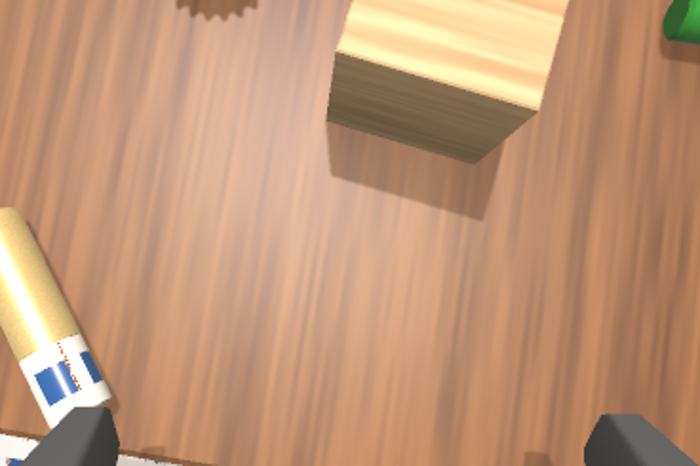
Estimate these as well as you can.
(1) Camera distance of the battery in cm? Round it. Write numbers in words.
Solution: twelve centimetres
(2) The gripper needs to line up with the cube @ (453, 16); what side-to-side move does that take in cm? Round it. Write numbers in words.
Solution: two centimetres right
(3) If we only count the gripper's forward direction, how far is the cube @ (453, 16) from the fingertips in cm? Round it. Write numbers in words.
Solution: five centimetres
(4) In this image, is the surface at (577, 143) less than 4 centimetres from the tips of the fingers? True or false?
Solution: false
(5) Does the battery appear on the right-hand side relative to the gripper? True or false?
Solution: false
